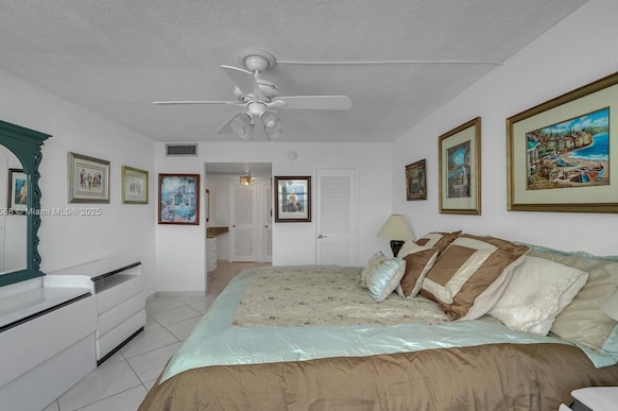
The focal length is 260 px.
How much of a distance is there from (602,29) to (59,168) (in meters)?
4.08

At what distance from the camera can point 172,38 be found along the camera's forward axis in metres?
1.59

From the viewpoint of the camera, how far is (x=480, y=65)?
6.41ft

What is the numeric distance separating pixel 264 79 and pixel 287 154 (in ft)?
6.83

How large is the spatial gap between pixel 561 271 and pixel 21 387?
10.7 ft

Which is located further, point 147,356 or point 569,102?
point 147,356

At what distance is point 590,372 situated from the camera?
1085mm

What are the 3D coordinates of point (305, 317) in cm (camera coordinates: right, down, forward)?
(-2, 67, 152)

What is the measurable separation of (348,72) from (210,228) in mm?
5417

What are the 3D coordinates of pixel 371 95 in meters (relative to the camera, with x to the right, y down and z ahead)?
(0.57, -1.01, 2.40)

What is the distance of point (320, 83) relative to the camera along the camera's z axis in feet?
6.96

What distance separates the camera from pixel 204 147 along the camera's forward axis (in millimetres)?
4037

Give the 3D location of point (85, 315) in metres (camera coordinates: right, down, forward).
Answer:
(-1.84, 0.91, 2.04)

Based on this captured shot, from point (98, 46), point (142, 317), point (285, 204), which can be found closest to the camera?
point (98, 46)

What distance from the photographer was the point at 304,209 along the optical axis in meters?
4.14

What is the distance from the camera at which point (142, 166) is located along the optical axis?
3.68 meters

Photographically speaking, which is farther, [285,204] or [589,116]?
[285,204]

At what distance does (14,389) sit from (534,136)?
3.68 meters

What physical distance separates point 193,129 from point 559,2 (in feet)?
11.4

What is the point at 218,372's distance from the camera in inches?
41.1

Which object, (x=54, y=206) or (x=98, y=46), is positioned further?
(x=54, y=206)

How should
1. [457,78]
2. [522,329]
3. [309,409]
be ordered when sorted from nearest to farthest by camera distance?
[309,409], [522,329], [457,78]

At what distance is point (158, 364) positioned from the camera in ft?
7.30
